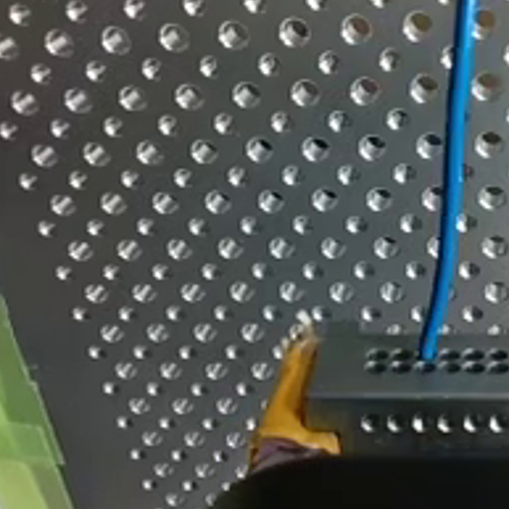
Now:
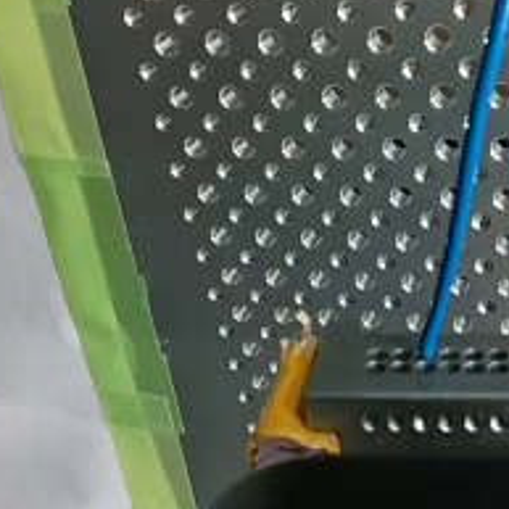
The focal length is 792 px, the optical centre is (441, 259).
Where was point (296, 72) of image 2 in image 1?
[146, 71]
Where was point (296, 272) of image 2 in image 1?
[167, 286]
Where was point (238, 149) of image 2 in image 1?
[92, 156]
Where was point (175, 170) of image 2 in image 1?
[25, 181]
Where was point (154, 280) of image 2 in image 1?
[14, 301]
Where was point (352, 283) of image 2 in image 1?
[227, 295]
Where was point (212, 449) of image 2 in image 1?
[94, 479]
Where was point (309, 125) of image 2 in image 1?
[166, 127]
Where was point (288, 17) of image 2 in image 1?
[133, 12]
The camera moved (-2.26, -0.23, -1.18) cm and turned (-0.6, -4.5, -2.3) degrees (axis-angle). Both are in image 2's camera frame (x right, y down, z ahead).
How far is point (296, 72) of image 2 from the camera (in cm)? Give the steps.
In image 1: (146, 71)
Lens distortion: small
With the camera's turn undone = (146, 71) rotated by (0.6, 4.5, 2.3) degrees = (222, 57)
Disparity in x = 222 − 296 = -74 px
Pixels from centre = 222 − 441 = -219 px
Depth = (focal length × move right − pixels from centre × move ahead) ÷ disparity = (792 × (-2.26) − (-219) × (-1.18)) ÷ (-74) = (-1789.92 − 258.42) ÷ (-74) = -2048.34 ÷ (-74) = 27.7 cm
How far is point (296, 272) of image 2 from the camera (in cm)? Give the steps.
In image 1: (167, 286)
Lens distortion: small
With the camera's turn undone = (167, 286) rotated by (0.6, 4.5, 2.3) degrees = (234, 268)
Disparity in x = 234 − 296 = -62 px
Pixels from centre = 234 − 441 = -207 px
Depth = (focal length × move right − pixels from centre × move ahead) ÷ disparity = (792 × (-2.26) − (-207) × (-1.18)) ÷ (-62) = (-1789.92 − 244.26) ÷ (-62) = -2034.18 ÷ (-62) = 32.8 cm
